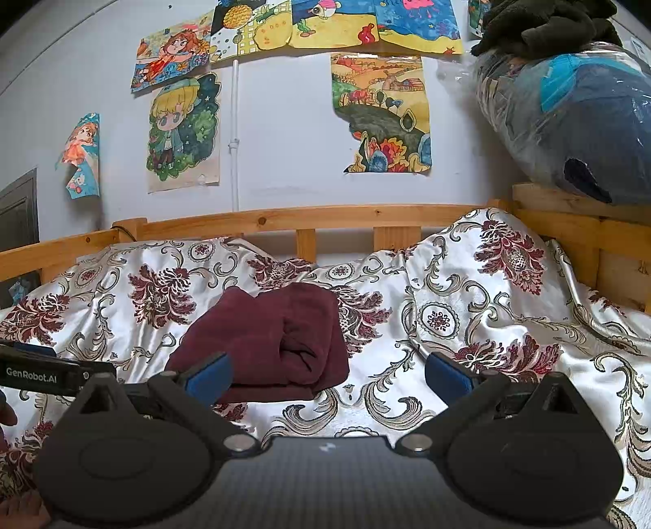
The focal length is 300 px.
[INFO] more distant of pixel <296, 330> / pixel <494, 248>: Pixel <494, 248>.
[INFO] pixel <290, 336> distance from lens: 35.8 cm.
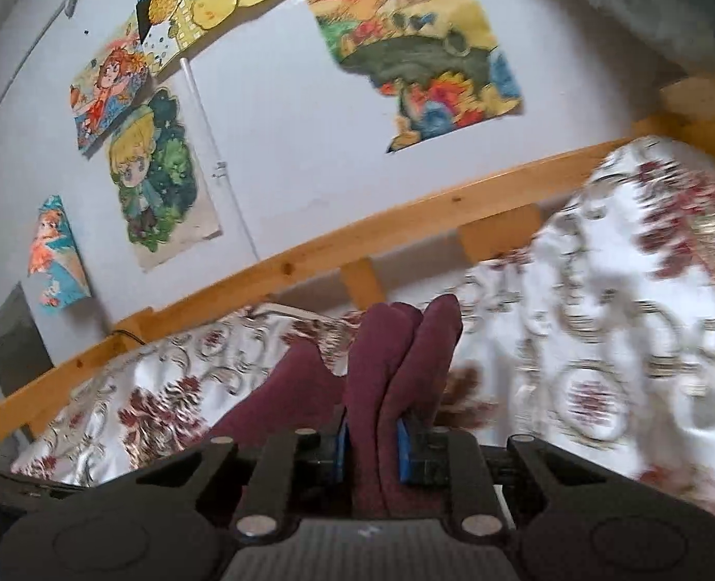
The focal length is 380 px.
[INFO] more distant of pixel <559, 398> / pixel <587, 53>: Pixel <587, 53>.
[INFO] pixel <557, 29> distance from lens: 44.7 cm.
